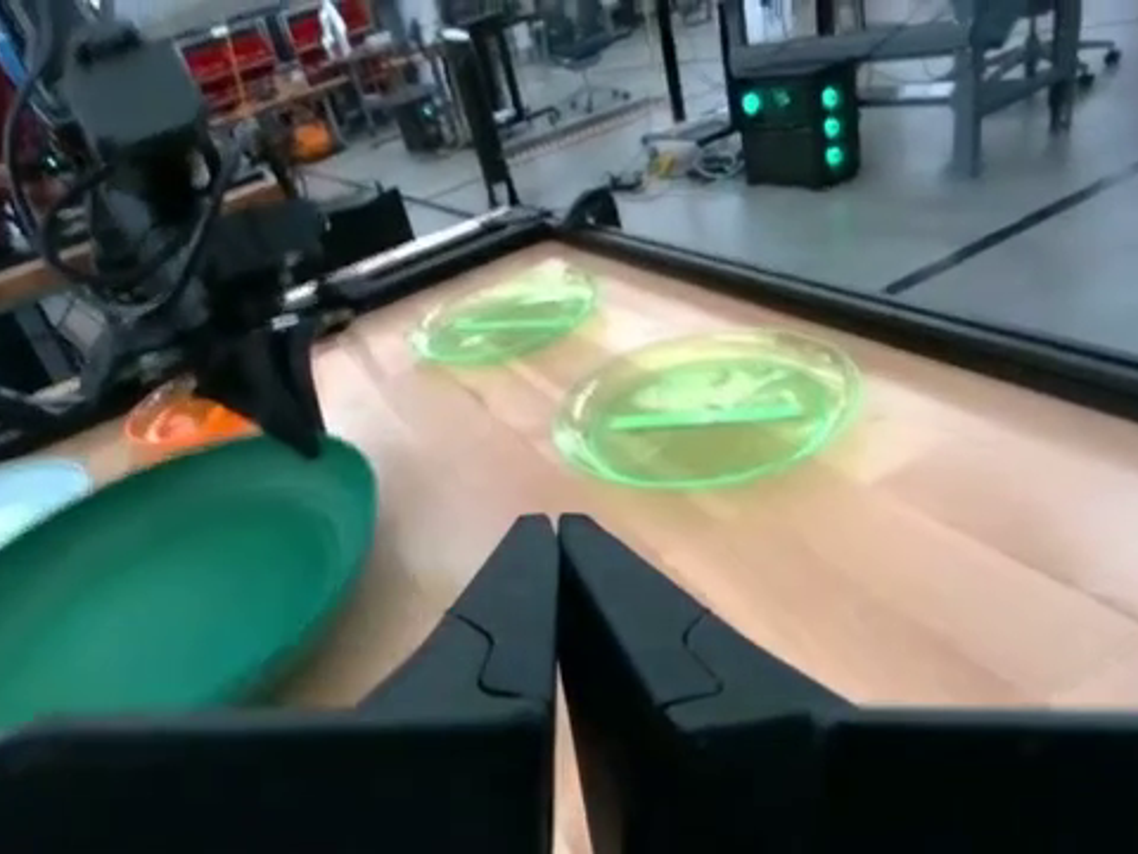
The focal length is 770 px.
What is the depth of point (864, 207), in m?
2.925
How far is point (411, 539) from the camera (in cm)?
40.3
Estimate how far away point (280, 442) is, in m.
0.457
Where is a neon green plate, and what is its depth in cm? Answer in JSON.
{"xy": [712, 406], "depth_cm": 43.0}
